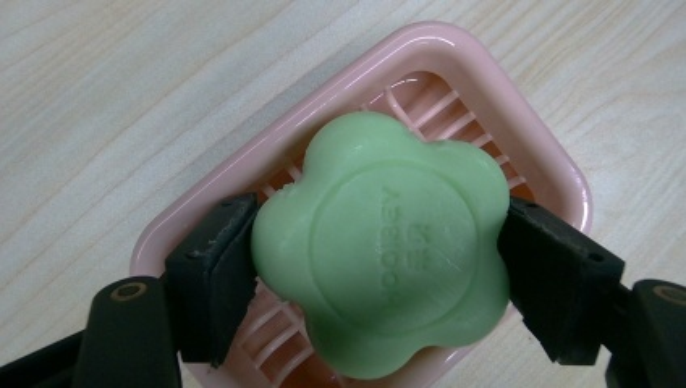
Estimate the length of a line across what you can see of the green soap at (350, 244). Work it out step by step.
True span ≈ 5.4 cm
Opposite edges: (253, 244), (495, 244)
Span in the image = 495 - 253 = 242 px
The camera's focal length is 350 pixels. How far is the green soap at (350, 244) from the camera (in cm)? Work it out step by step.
Depth = focal length * true span / span in the image = 350 * 5.4 / 242 = 7.8 cm
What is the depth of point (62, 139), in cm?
12.4
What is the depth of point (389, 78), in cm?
10.8
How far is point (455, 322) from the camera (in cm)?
7.6
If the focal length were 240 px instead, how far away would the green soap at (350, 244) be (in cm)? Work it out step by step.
Depth = focal length * true span / span in the image = 240 * 5.4 / 242 = 5.4 cm
